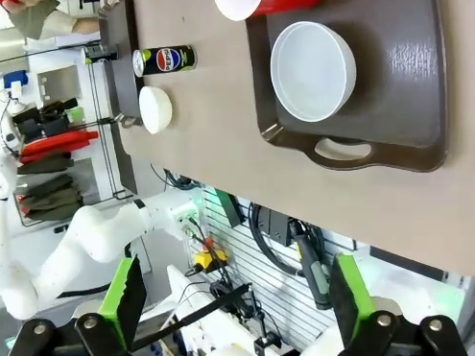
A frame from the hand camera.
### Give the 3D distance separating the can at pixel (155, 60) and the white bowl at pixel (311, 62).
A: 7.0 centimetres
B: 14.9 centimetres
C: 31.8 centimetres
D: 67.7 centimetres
C

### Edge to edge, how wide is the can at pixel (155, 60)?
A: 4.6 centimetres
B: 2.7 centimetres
A

